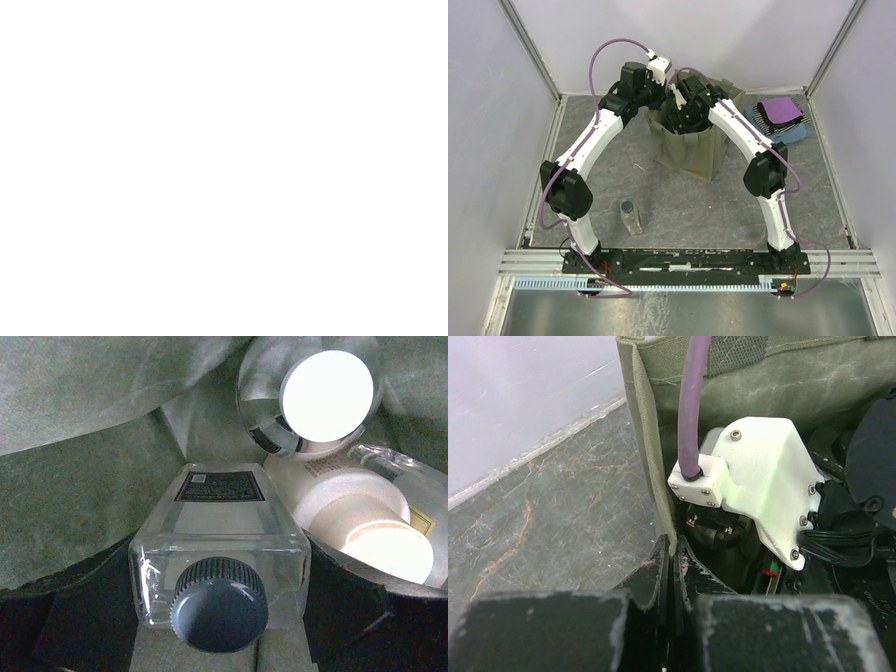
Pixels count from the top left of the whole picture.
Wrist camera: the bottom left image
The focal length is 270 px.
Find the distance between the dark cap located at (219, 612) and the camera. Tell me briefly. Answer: Along the camera's viewing axis, the dark cap located at (219, 612) is 2.8 inches out.
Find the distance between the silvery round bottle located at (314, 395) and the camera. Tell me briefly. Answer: Along the camera's viewing axis, the silvery round bottle located at (314, 395) is 3.7 inches out.
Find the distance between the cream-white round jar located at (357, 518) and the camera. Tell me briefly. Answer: Along the camera's viewing axis, the cream-white round jar located at (357, 518) is 4.8 inches out.
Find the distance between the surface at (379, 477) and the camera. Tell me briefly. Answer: Along the camera's viewing axis, the surface at (379, 477) is 5.7 inches out.
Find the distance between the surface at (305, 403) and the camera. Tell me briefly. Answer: Along the camera's viewing axis, the surface at (305, 403) is 3.7 inches out.
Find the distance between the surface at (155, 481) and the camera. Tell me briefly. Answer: Along the camera's viewing axis, the surface at (155, 481) is 8.3 inches out.
